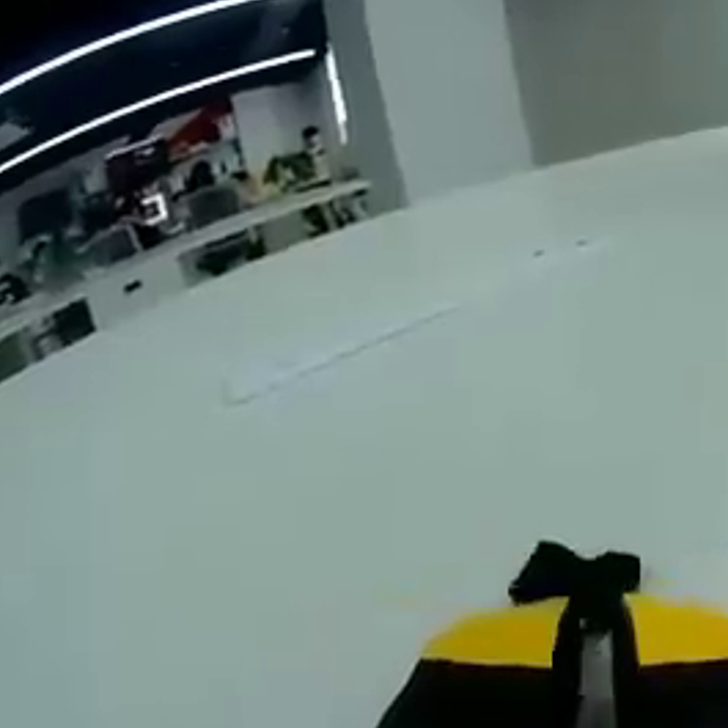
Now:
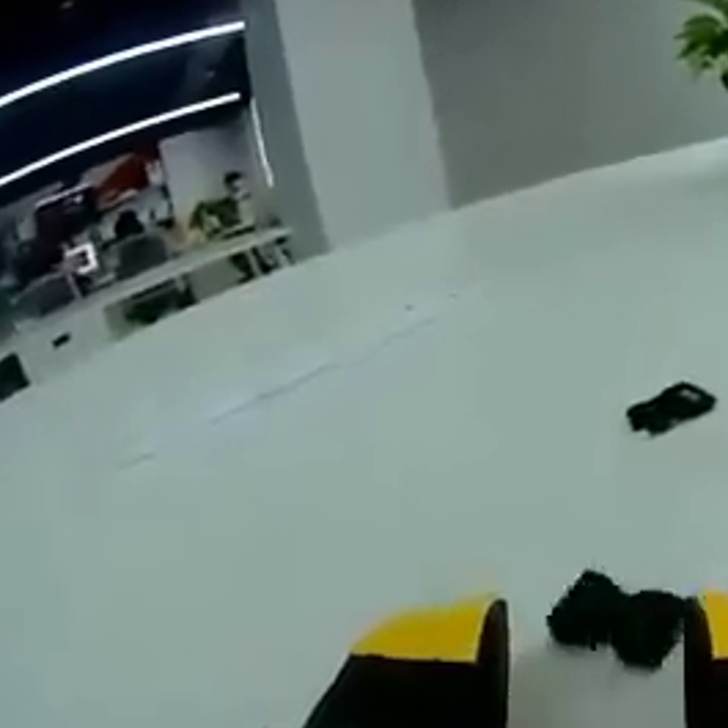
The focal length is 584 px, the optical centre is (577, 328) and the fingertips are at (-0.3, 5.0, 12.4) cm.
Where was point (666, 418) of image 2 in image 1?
out of view
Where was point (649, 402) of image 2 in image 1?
out of view
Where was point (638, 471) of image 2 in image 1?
out of view
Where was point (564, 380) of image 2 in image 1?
[708, 337]
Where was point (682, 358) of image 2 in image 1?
out of view
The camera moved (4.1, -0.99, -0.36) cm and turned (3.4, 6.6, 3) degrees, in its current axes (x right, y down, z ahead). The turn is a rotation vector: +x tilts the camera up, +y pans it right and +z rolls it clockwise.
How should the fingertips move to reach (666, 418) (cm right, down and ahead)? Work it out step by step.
In image 1: out of view, so can't triangulate
Estimated depth ≈ 21.0 cm
Right of the camera = (x - centre x) * depth / focal length = (666 - 577) * 21.0 / 584 = 3.2 cm
Down from the camera = (y - centre y) * depth / focal length = (418 - 328) * 21.0 / 584 = 3.2 cm
From the fingertips = (right, down, depth) - fingertips = (3.2, 3.2, 21.0) - (-0.3, 5.0, 12.4) = (3.5, -1.8, 8.6) cm
Is that point where the fingertips would close? no
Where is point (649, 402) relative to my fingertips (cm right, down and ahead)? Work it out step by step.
In image 1: out of view, so can't triangulate
Estimated depth ≈ 22.2 cm
Right of the camera = (x - centre x) * depth / focal length = (649 - 577) * 22.2 / 584 = 2.7 cm
Down from the camera = (y - centre y) * depth / focal length = (402 - 328) * 22.2 / 584 = 2.8 cm
From the fingertips = (right, down, depth) - fingertips = (2.7, 2.8, 22.2) - (-0.3, 5.0, 12.4) = (3.0, -2.2, 9.8) cm
Is that point where the fingertips would close? no
